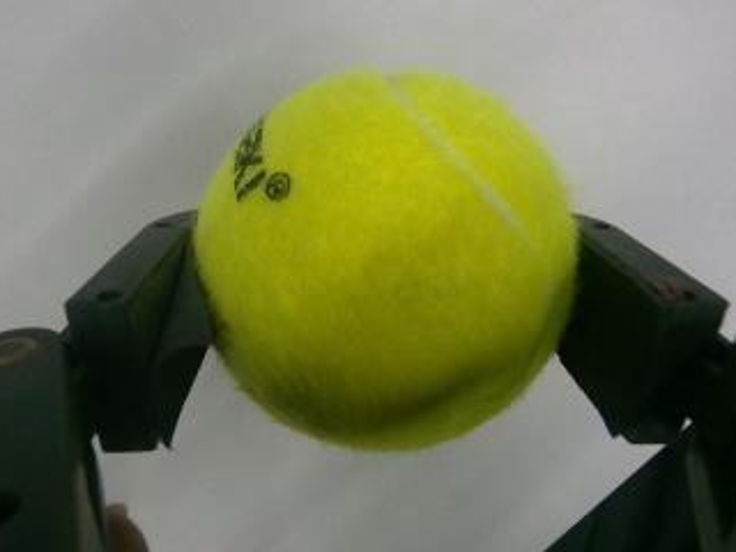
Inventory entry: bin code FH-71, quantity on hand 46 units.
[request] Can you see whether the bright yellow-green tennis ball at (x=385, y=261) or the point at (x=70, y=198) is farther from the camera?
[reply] the point at (x=70, y=198)
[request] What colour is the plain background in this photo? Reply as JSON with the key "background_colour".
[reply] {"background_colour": "light grey"}
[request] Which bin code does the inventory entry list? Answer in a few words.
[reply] FH-71
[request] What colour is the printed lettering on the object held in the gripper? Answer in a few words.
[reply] Black
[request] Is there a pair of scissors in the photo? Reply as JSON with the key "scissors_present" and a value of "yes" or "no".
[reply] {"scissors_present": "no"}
